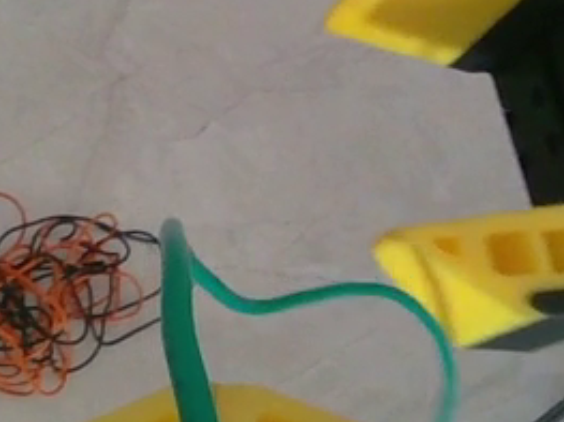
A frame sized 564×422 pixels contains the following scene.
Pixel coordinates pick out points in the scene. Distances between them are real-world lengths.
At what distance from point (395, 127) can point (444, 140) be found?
0.038 metres

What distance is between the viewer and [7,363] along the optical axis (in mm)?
381

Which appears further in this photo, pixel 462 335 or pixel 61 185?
pixel 61 185

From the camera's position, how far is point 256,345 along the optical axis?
0.453 metres

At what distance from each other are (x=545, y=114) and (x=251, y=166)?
0.794ft

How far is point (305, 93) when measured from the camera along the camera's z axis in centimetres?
51.8

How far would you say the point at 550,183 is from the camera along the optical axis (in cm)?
26.4

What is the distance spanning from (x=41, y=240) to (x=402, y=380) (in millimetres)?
218

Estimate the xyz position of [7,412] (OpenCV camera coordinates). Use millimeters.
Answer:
(-125, 91, 385)

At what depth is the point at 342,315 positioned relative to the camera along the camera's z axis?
1.584 feet

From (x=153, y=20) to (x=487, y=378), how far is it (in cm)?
28.7

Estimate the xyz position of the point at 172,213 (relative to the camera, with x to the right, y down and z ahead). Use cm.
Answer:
(-5.9, 0.1, 45.2)

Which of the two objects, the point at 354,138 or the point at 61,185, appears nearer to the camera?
the point at 61,185

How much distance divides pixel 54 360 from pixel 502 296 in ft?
0.819

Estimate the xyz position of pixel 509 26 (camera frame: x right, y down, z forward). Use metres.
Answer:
(0.068, -0.056, 0.256)

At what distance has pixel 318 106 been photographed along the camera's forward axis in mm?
520

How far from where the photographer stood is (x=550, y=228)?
20.5 cm

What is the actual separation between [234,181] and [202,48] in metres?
0.083

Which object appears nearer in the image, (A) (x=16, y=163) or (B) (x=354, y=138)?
(A) (x=16, y=163)

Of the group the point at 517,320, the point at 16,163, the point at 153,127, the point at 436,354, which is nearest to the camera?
the point at 517,320

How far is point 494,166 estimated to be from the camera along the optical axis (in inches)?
22.59

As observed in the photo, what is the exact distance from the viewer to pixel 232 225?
1.534 ft

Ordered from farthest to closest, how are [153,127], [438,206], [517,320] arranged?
[438,206] > [153,127] > [517,320]
